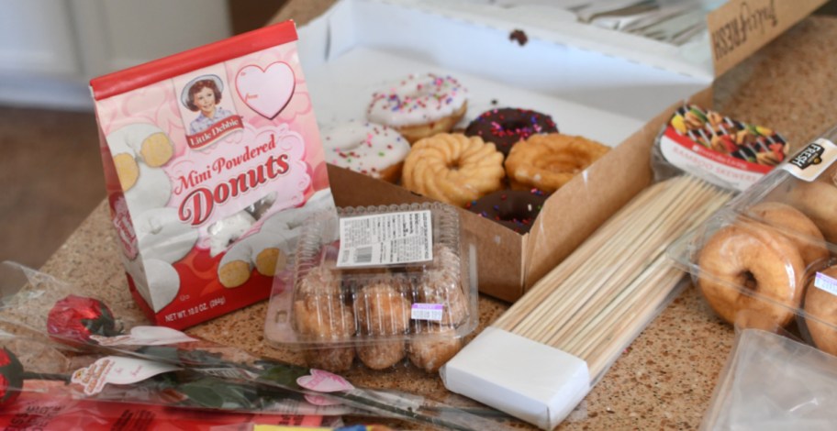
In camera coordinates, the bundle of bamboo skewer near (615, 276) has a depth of 1082 millimetres.
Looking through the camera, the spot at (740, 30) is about 1329 millimetres away.
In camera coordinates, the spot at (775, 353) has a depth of 1003 millimetres.
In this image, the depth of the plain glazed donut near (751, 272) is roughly 1037 millimetres.
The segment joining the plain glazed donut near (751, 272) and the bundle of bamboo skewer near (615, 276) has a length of 104 millimetres.
